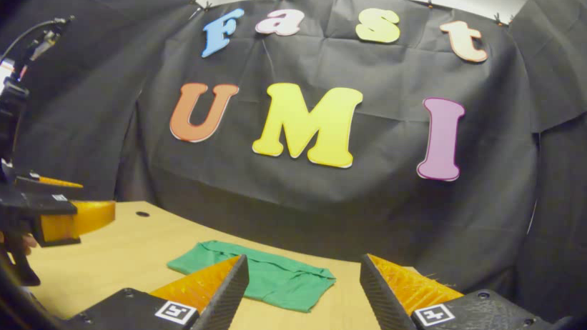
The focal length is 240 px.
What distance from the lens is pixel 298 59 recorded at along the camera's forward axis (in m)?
0.835

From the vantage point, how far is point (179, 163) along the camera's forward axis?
2.766 feet

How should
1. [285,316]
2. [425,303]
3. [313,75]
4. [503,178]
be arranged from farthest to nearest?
[313,75] > [503,178] > [285,316] > [425,303]

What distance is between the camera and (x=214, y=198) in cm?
79.6

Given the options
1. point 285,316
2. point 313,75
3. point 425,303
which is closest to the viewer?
point 425,303

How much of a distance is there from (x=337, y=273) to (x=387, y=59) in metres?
0.878

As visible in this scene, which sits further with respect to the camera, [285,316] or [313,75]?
[313,75]

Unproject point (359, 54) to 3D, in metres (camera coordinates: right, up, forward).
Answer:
(0.258, 0.498, 0.788)

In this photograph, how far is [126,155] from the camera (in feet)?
2.838

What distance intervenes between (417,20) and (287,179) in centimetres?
99.1

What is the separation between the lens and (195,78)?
0.947m

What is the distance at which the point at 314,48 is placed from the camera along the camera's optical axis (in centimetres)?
83.4

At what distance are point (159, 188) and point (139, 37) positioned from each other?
0.883 meters

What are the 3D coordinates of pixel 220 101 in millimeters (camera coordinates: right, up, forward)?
(-303, 291, 880)

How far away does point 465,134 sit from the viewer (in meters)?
0.597

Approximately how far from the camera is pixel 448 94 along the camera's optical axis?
0.645 m

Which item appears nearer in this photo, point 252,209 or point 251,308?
point 251,308

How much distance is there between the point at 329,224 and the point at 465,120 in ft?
2.012

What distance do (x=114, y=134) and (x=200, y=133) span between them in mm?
452

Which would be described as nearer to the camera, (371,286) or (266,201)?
(371,286)

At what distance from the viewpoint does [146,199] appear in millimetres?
886

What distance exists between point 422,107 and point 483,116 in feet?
0.811

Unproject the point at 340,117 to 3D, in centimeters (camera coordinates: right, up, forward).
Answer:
(15.7, 18.1, 74.3)
